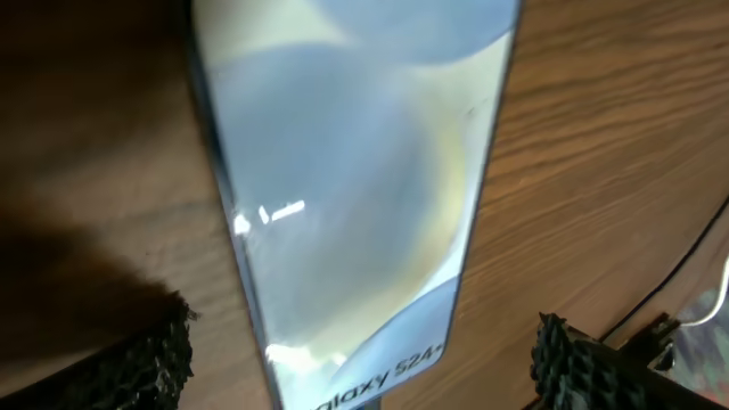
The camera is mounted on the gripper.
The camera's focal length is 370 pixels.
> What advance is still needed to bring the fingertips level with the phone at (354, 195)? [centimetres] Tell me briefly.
1.8 centimetres more.
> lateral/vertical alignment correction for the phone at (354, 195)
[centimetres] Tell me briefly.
Roughly 0.2 centimetres to the left and 3.2 centimetres up.
